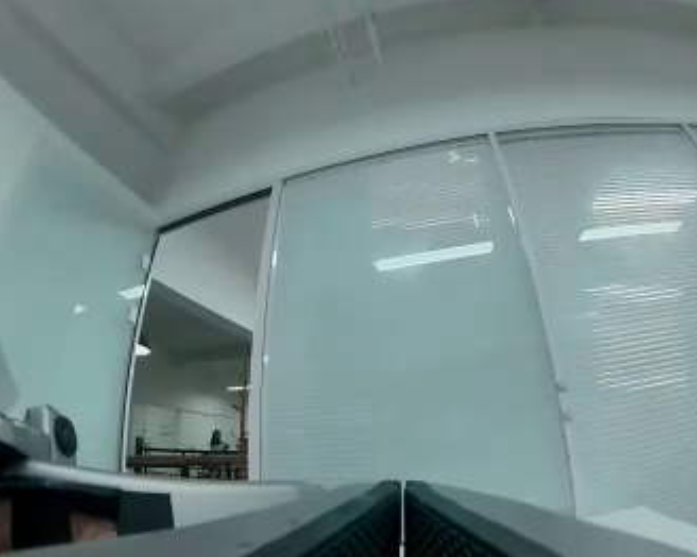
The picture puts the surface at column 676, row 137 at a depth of 103.6cm.
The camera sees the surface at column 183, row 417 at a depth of 425.6cm.
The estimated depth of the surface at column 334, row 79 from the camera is 204.1cm.
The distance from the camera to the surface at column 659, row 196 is 94.6cm.
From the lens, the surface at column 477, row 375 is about 92.5cm away.
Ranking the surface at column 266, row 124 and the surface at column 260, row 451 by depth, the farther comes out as the surface at column 266, row 124.
